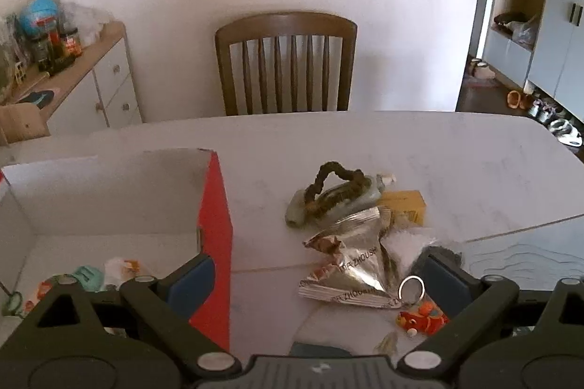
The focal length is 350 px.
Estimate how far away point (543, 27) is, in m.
2.016
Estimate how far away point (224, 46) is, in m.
1.003
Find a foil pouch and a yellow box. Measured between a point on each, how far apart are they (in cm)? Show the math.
Foil pouch: at (359, 275), depth: about 30.7 cm
Yellow box: at (408, 202), depth: about 37.8 cm
Gap across the image: about 8.6 cm
Depth gap = 37.8 - 30.7 = 7.1 cm
Distance = sqrt(gap across the image^2 + depth gap^2) = sqrt(8.6^2 + 7.1^2) = 11.2 cm
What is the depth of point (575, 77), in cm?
184.0
